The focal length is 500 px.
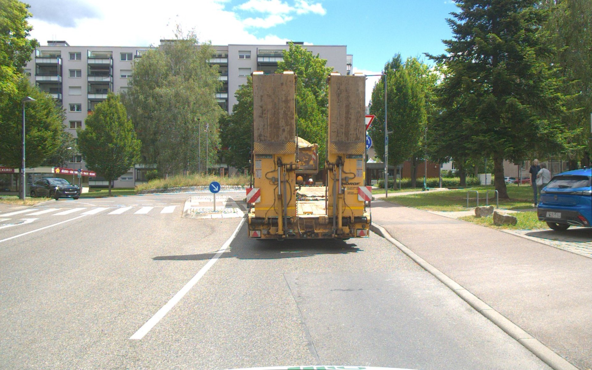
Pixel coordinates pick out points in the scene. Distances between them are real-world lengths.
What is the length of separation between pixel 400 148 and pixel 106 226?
27.4 meters

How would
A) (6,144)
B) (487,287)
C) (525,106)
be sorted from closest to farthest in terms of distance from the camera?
1. (487,287)
2. (525,106)
3. (6,144)

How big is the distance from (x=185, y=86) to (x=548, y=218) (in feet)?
183

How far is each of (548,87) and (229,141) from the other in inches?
1743

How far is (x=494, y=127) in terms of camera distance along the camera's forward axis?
22520 millimetres

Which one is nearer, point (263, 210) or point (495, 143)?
point (263, 210)

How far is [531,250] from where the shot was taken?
9383 mm

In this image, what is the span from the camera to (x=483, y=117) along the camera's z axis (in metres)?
23.1

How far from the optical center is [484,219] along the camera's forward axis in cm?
1488

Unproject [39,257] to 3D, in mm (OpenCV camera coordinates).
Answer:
(-4826, 1330, 9213)

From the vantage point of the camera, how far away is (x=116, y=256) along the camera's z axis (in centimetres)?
948

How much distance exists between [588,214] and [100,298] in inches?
380

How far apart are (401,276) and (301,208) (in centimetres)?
356

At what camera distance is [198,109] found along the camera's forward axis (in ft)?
203

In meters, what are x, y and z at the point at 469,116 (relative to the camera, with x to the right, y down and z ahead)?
(8.31, -3.09, 24.50)

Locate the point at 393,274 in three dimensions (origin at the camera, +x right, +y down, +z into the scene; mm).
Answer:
(1448, 1377, 7782)

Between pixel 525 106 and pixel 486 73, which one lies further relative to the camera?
pixel 486 73

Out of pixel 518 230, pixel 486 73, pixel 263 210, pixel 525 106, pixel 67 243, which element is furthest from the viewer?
pixel 486 73

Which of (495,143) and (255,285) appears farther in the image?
(495,143)

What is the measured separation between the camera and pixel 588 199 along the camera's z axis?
1058cm

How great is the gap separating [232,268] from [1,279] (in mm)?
3428

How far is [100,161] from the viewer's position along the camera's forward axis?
54628 millimetres

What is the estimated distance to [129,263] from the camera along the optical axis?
28.5 feet
